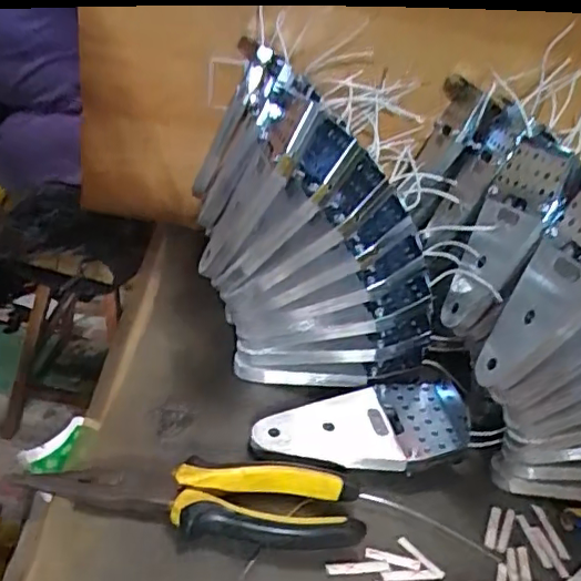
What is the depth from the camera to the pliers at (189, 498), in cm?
34.8
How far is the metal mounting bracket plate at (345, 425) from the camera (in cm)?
42.1
